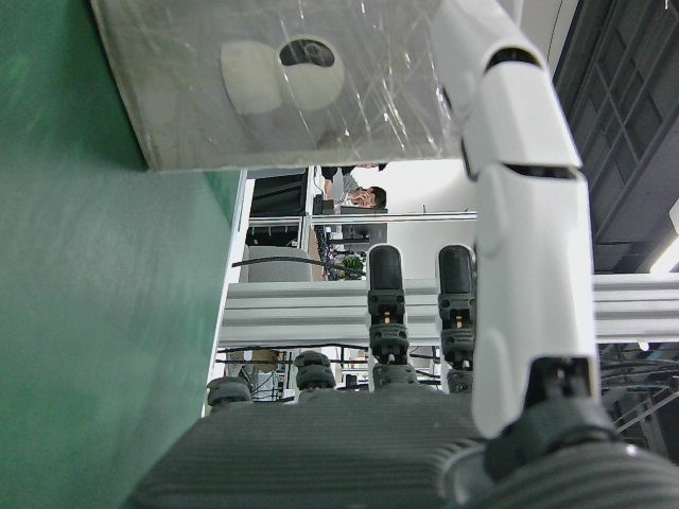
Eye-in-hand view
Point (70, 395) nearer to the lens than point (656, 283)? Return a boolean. True
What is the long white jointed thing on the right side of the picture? It is one of the robot hand's own fingers.
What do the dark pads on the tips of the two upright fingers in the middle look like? Smooth, black and rounded
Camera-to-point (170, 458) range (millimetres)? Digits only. 100
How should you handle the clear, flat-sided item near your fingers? Hold it gently but steadily, since its shiny clear surface may be slippery and could bend if squeezed hard.
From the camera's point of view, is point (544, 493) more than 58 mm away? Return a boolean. True
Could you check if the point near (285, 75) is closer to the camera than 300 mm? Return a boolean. True
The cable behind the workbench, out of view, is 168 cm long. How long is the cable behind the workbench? 168 cm
